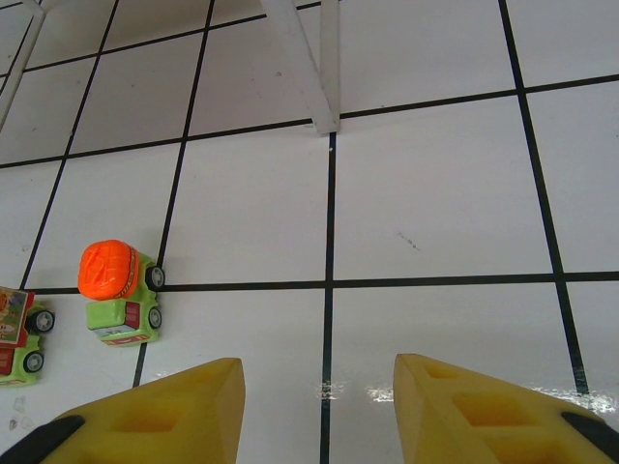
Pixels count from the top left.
Taking the brown-topped truck near (16, 333) as the fixed target, in which direction, right or left, must the orange-drum green truck near (121, 291) travel within the frame?
Answer:
left
In the direction the gripper is pointing, would moving 5.7 centimeters take the fingertips beyond the brown-topped truck near (16, 333)?
Answer:
no
